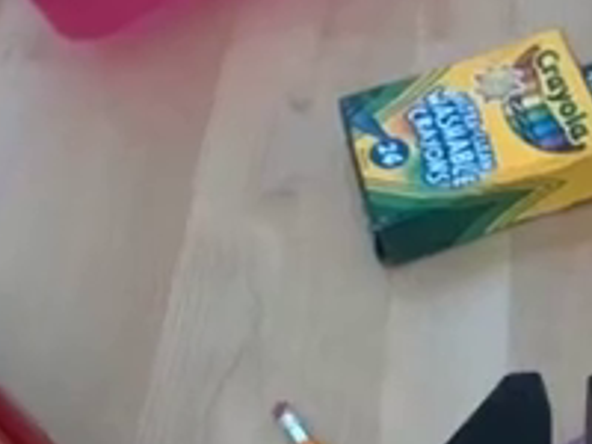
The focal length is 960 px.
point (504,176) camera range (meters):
0.351
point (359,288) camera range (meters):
0.373
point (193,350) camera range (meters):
0.378
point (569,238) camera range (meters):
0.356
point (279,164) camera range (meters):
0.421
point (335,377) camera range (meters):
0.354
